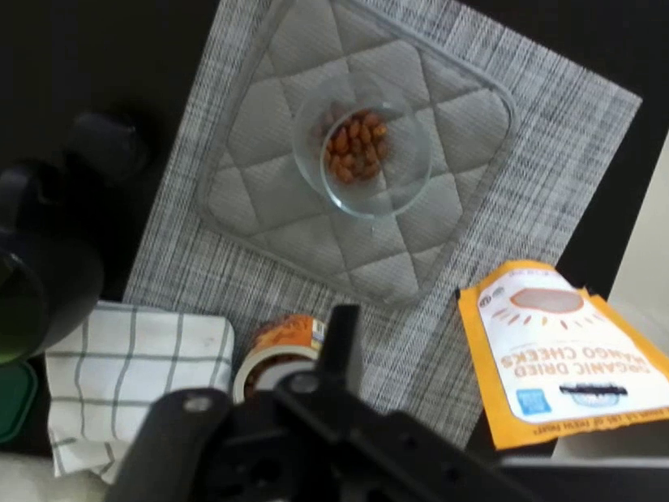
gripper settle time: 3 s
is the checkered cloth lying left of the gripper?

Yes, it's on the left.

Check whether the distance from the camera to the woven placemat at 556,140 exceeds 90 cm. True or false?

false

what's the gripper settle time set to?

The gripper settle time is 3 s.

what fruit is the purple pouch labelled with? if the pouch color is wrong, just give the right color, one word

Orange

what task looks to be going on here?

It looks like the robot is putting together a snack, with nuts in a clear glass container.

